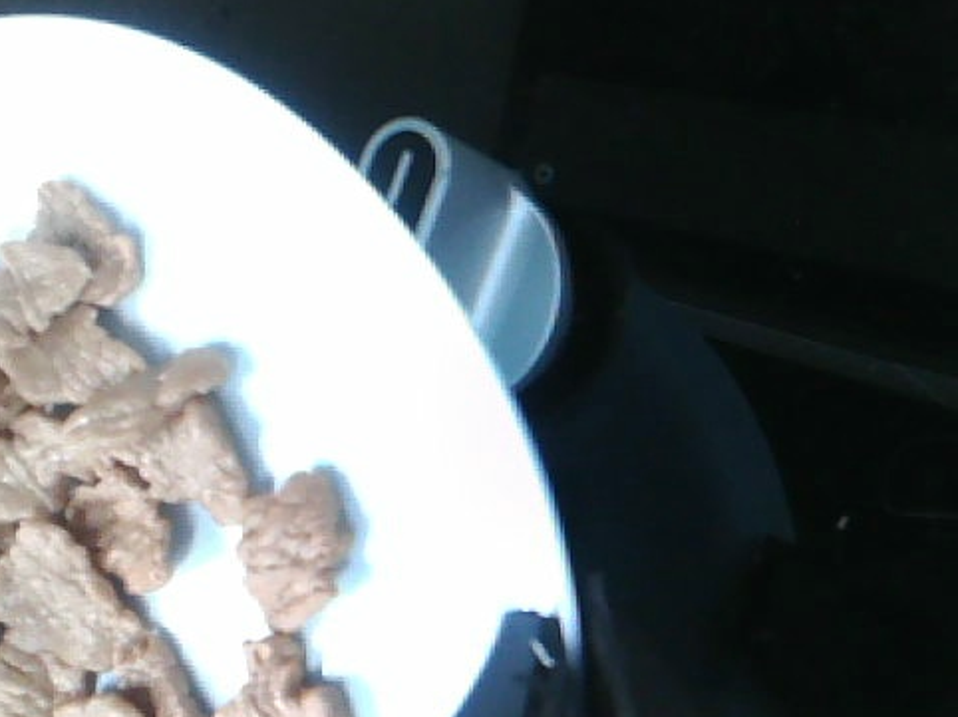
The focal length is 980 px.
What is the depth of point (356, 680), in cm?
14.3
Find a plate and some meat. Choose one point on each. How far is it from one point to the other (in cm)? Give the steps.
Plate: at (279, 259), depth ≈ 13.9 cm
Meat: at (297, 541), depth ≈ 14.4 cm
Offset in the image plane ≈ 4.1 cm
Depth offset = 14.4 - 13.9 = 0.5 cm
Straight-line distance = √(offset in the image plane² + depth offset²) = √(4.1² + 0.5²) = 4.1 cm
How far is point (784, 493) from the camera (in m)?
0.16
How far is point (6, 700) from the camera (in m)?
0.16
